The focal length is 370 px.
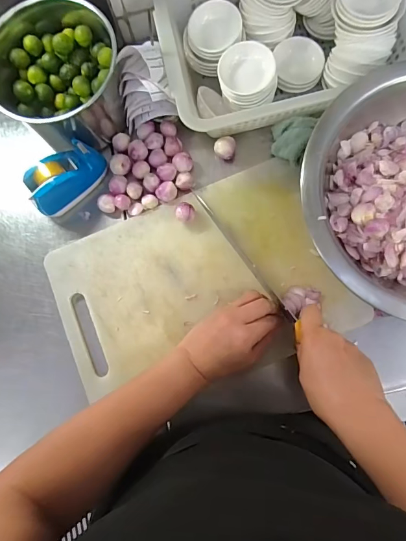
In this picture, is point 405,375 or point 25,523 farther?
point 405,375

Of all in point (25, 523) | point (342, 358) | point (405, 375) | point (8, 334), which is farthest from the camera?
point (8, 334)

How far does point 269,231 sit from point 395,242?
0.153 metres

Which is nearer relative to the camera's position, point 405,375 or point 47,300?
point 405,375

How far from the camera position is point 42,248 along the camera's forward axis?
1.796 ft

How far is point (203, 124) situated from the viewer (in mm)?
474

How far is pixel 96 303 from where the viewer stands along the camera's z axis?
0.513 m

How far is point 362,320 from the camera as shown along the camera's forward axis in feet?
1.613

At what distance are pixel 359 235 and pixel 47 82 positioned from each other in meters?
0.473

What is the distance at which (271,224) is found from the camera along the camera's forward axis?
1.673ft

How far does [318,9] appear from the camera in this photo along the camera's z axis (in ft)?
1.614

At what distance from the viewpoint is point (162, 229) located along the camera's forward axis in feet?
1.733

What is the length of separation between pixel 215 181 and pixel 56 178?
0.220m

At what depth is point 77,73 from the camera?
520mm

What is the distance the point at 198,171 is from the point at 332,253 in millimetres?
229

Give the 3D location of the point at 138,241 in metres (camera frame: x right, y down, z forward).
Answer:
(-0.091, -0.041, 0.525)

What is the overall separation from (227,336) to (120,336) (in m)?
0.162

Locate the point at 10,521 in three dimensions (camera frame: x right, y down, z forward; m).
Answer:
(-0.153, 0.199, 0.296)

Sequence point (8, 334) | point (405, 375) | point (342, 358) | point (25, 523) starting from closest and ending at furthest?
point (25, 523), point (342, 358), point (405, 375), point (8, 334)

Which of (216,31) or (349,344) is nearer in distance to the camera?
(349,344)

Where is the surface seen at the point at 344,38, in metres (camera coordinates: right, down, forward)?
(0.183, -0.300, 0.481)

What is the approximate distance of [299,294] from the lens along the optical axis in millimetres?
493

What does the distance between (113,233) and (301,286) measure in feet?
0.895
